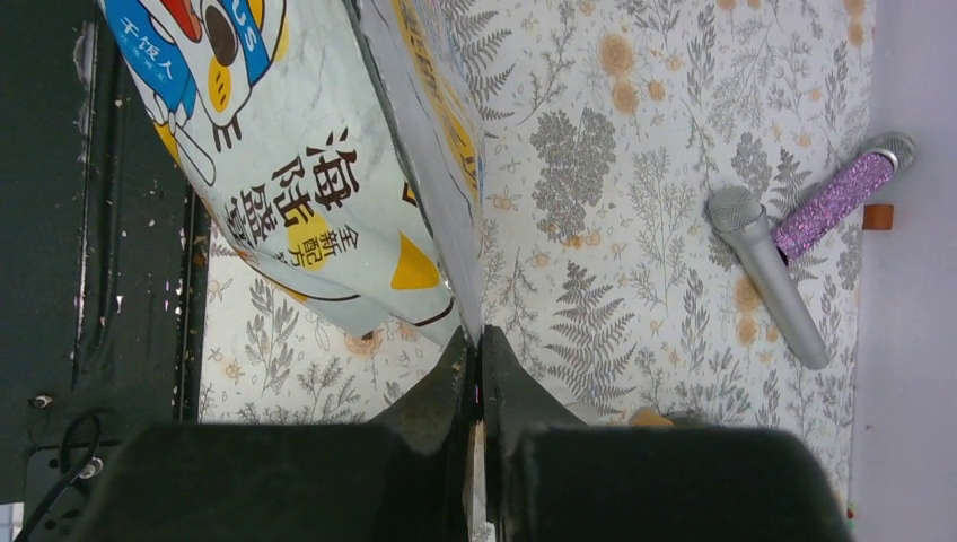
**To slide the pet food bag @ (314,117) to the nearest side edge of the photo, which way should it move, right or left?
a: right
b: left**
b

**Which direction, right or left, in the image should the silver microphone @ (736,209) be carried to place it onto the purple glitter microphone @ (885,158)?
a: right
b: left**
a

**To drag the silver microphone @ (736,209) away from the purple glitter microphone @ (885,158), should I pull it rightward in the picture?
a: yes
b: no**
b

**Is the pet food bag @ (314,117)'s pixel x-coordinate less than half the image width?
a: yes
b: no**
a

